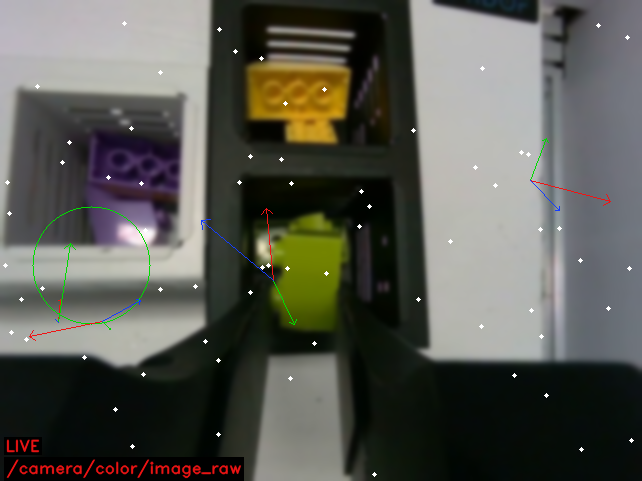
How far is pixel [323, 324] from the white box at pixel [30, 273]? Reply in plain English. They're about 13.1 cm apart.
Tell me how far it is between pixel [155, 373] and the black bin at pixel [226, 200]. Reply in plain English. I get 13.1 cm.
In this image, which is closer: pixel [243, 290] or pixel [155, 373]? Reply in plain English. Pixel [155, 373] is the nearer one.
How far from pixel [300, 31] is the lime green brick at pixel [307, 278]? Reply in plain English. Close to 15.8 cm.
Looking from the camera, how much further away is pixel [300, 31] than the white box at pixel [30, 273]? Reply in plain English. 5.3 cm, approximately.
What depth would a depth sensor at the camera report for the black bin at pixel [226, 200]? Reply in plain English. 18.6 cm, roughly.
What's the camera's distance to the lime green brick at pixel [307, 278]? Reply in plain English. Close to 14.0 cm.
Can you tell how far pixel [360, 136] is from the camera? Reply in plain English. The camera is 26.6 cm from pixel [360, 136].
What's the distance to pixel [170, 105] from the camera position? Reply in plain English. Estimated at 19.6 cm.
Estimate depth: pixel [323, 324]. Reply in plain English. About 14.4 cm.
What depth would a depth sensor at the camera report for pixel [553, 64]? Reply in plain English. It's 40.8 cm away.
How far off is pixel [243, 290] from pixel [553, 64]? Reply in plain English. Around 41.5 cm, point to point.
